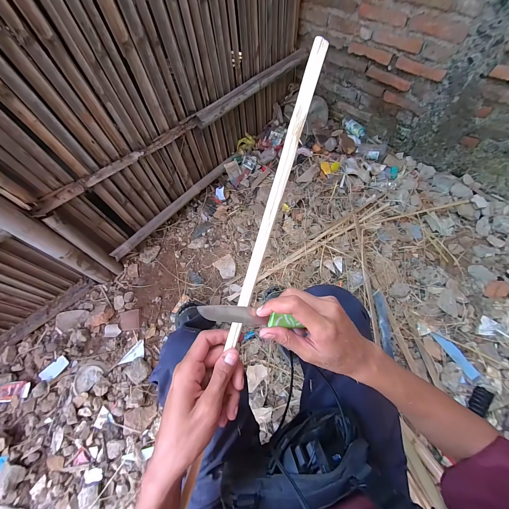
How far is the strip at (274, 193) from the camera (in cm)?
26.0
